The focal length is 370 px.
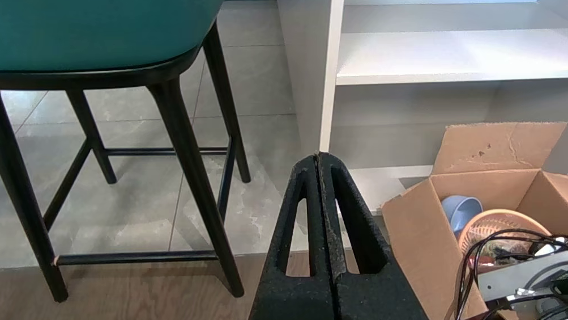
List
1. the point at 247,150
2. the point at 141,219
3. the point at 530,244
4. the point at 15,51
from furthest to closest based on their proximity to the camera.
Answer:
the point at 247,150, the point at 141,219, the point at 530,244, the point at 15,51

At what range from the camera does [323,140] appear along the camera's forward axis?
706 millimetres

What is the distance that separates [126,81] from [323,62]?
12.31 inches

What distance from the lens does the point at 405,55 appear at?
67.5 centimetres

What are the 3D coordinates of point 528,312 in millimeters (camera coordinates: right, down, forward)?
(371, 230, 536)

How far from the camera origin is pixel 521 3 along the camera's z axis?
891 mm

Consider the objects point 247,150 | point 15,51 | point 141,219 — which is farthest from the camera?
point 247,150

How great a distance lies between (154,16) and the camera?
42.9 cm

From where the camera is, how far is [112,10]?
0.402 meters

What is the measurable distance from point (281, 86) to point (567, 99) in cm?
97.5

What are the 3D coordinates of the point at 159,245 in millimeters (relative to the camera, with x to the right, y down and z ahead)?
(-316, 220, 930)

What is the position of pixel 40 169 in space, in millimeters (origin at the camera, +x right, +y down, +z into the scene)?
(-760, 32, 1150)

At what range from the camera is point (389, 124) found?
1.104 m

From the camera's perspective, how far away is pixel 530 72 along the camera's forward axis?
0.641 metres

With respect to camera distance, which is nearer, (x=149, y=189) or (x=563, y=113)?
(x=563, y=113)

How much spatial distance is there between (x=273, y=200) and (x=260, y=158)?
7.62 inches

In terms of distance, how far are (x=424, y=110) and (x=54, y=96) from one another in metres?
1.389

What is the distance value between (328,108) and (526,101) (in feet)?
2.013

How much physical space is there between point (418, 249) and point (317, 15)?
477mm

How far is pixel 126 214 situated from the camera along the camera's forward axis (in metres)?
1.008

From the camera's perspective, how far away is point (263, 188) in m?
1.085

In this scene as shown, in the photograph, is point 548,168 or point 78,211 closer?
point 548,168
